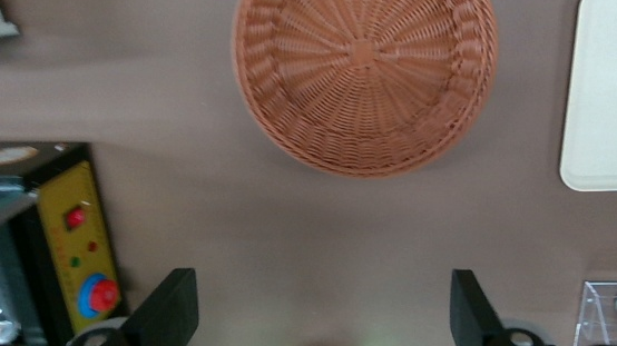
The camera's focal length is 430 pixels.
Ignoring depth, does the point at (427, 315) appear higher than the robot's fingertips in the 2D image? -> No.
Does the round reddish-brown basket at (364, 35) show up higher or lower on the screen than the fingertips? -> In the image, the round reddish-brown basket at (364, 35) appears higher than the fingertips.
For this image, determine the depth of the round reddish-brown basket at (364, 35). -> 20.1 in from the camera.
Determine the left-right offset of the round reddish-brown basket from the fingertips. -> For the round reddish-brown basket: 0.8 in right.
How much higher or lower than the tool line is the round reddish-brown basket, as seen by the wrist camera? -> Nudge it 4.5 in up.
